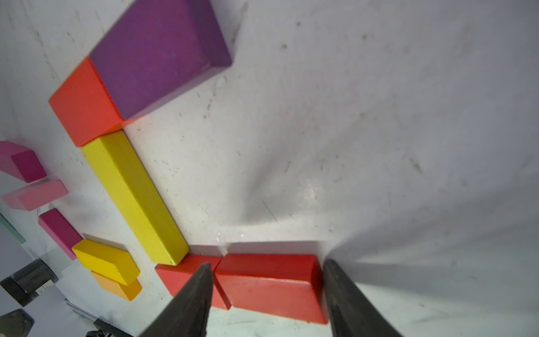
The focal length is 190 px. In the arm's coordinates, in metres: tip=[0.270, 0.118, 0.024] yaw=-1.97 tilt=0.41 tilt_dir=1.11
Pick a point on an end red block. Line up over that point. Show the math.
End red block: pixel (271, 283)
Where the gripper would land: (270, 266)
Gap right in the image ≈ 0.003 m
Gap up in the image ≈ -0.006 m
Image right, in the arm's axes = (cos(yaw), sin(yaw)) = (cos(-1.97), sin(-1.97)) = (-0.389, -0.921)
Image up, in the arm's axes = (-sin(yaw), cos(yaw)) = (0.921, -0.389)
Move = gap right × image right + gap up × image up = 0.003 × (-0.389, -0.921) + (-0.006) × (0.921, -0.389) = (-0.007, 0.000) m
New position = tip + move = (0.270, 0.118) + (-0.007, 0.000) = (0.263, 0.118) m
Length of the move = √((-0.007)² + 0.000²) = 0.007 m
Lined up before the move (within 0.02 m)? 0.007 < 0.02, so yes
